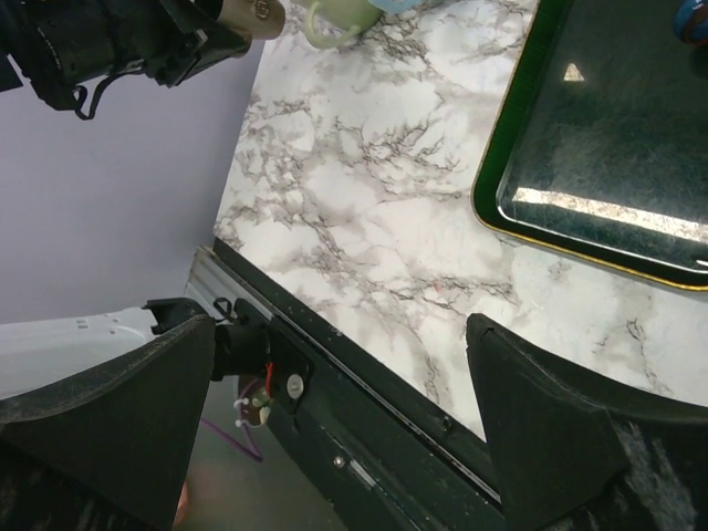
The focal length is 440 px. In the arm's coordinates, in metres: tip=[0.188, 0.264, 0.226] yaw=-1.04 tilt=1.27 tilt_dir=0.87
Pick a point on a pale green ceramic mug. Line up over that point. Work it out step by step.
Pale green ceramic mug: pixel (352, 16)
Going straight down, the gripper lands at: (579, 348)
Offset right in the picture ≈ -0.167 m
Offset up in the picture ≈ 0.363 m
Picture right, in the arm's axes = (cos(yaw), sin(yaw)) = (cos(-1.04), sin(-1.04)) = (0.506, -0.862)
Picture up, in the arm's axes = (-sin(yaw), cos(yaw)) = (0.862, 0.506)
Move = offset right × picture right + offset up × picture up = -0.167 × (0.506, -0.862) + 0.363 × (0.862, 0.506) = (0.228, 0.328) m
Goal = tip + move = (0.188, 0.264) + (0.228, 0.328) = (0.416, 0.592) m
Distance to move = √(0.228² + 0.328²) = 0.399 m
Lined up to begin with (within 0.02 m)? 0.399 ≥ 0.02, so no
